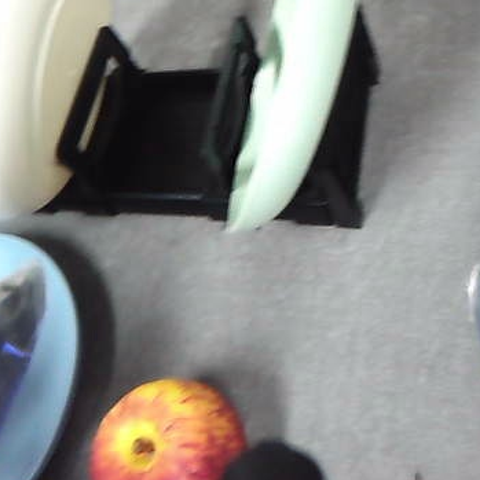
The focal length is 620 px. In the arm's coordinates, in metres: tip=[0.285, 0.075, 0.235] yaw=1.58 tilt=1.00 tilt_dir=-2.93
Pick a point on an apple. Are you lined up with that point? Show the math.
Apple: pixel (171, 436)
Where the gripper would land if it went straight down: (393, 457)
Offset right in the image ≈ -0.093 m
Offset up in the image ≈ 0.003 m
Image right, in the arm's axes = (cos(yaw), sin(yaw)) = (cos(1.58), sin(1.58)) = (-0.009, 1.000)
Image up, in the arm's axes = (-sin(yaw), cos(yaw)) = (-1.000, -0.009)
Move = offset right × image right + offset up × image up = -0.093 × (-0.009, 1.000) + 0.003 × (-1.000, -0.009) = (-0.002, -0.093) m
Target = tip + move = (0.285, 0.075) + (-0.002, -0.093) = (0.283, -0.018) m
Distance to move = √((-0.002)² + (-0.093)²) = 0.093 m
Lined up (within 0.02 m)? 0.093 ≥ 0.02, so no
